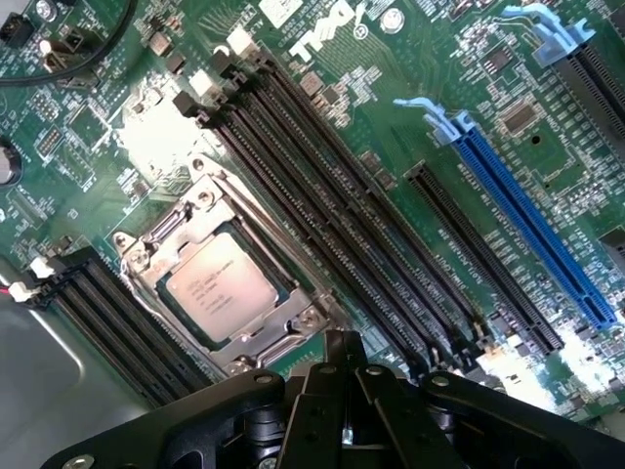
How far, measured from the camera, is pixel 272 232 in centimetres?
16.5

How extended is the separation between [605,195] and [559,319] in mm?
52

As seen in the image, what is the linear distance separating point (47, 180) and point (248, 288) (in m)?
0.112

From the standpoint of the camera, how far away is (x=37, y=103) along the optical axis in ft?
0.566

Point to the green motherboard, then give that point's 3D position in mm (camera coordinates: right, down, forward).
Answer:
(410,117), at (37, -46, 145)

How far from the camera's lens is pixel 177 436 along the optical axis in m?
0.081

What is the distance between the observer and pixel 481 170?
135 mm

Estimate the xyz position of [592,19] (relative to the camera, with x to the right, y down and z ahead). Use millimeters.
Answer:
(93, -73, 126)

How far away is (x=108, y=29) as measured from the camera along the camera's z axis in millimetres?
157

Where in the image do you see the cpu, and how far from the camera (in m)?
(217, 286), 0.171 m

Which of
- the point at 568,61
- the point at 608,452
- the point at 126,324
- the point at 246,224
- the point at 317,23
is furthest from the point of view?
the point at 126,324

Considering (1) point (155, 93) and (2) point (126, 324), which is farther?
(2) point (126, 324)

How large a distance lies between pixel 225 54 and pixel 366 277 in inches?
3.93

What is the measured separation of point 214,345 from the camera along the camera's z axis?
0.597 feet

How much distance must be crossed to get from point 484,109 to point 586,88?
0.100ft

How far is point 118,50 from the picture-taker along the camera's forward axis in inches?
6.25

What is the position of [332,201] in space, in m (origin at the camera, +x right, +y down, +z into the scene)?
(0.008, -0.015, 0.155)

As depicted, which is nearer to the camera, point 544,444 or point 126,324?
point 544,444

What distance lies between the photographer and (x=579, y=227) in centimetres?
14.4
